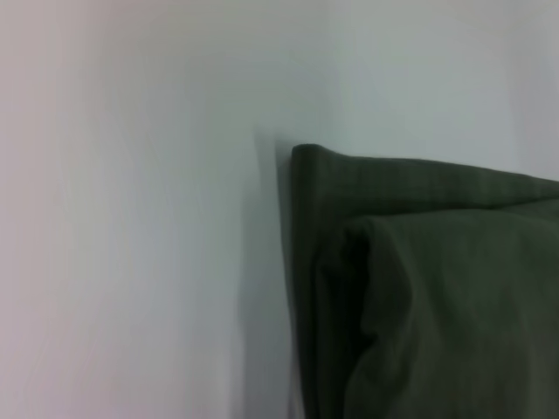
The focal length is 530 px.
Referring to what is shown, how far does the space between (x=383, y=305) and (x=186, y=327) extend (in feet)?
0.23

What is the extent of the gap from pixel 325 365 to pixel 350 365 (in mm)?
10

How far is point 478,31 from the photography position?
1.059 ft

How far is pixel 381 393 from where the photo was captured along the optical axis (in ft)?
0.62

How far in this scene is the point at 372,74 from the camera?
253 mm

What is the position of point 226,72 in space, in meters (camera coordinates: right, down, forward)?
(-0.017, -0.053, 0.200)

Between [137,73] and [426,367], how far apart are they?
0.505 ft

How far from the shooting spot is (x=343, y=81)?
0.24m

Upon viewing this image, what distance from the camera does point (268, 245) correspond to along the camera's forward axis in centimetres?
19.9

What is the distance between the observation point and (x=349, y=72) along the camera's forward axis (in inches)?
9.57

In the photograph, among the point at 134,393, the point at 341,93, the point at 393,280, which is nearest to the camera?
the point at 134,393

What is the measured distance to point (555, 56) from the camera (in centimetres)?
39.1

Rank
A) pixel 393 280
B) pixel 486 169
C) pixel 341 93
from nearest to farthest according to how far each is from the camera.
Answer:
pixel 393 280 → pixel 341 93 → pixel 486 169

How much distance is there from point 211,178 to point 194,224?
1.9 centimetres

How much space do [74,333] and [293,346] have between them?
0.266 feet

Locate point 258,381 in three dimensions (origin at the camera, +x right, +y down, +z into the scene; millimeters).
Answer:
(-5, 59, 186)

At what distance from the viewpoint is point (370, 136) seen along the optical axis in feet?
0.80

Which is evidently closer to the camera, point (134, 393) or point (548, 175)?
point (134, 393)

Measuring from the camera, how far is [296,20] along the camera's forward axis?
8.94 inches

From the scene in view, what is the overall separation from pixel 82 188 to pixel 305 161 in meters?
0.09

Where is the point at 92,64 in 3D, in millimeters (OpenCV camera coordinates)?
(-56, -47, 168)

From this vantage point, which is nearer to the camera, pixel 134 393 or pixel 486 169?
pixel 134 393

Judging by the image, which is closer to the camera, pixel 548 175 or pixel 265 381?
pixel 265 381
